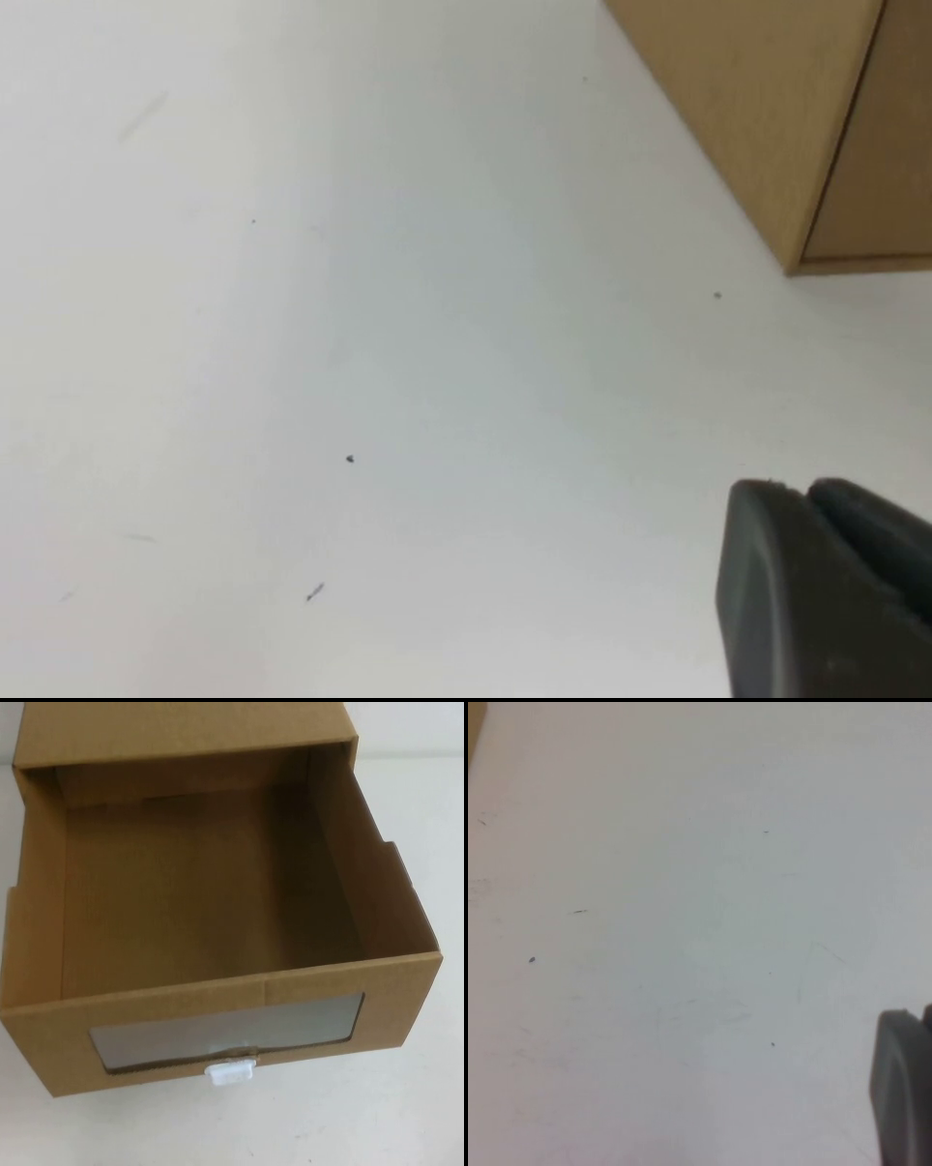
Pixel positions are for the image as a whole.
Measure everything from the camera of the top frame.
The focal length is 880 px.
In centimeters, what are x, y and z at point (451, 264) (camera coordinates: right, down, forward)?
(-0.3, -4.2, 38.0)

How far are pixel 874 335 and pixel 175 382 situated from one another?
0.866 ft

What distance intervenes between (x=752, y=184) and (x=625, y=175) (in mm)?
65

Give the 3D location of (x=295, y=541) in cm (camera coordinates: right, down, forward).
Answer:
(-4.9, 5.5, 26.9)

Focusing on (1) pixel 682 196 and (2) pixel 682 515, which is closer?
(2) pixel 682 515

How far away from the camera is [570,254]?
383mm

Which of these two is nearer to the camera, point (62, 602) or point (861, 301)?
point (62, 602)

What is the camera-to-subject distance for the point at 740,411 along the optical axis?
12.19 inches

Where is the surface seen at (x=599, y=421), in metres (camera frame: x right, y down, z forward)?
(0.050, 0.021, 0.307)

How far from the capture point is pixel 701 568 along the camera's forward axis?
0.845ft

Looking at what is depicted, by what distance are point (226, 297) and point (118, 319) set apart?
0.042 m

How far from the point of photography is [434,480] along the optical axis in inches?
11.28

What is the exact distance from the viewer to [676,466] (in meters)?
0.290

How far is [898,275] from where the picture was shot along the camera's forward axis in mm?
370

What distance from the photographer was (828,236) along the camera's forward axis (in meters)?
0.349

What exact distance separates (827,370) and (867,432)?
0.033 m

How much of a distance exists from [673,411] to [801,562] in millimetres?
224

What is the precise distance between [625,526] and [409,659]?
7.8 centimetres

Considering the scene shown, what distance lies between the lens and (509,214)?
1.340ft

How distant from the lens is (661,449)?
0.296 meters
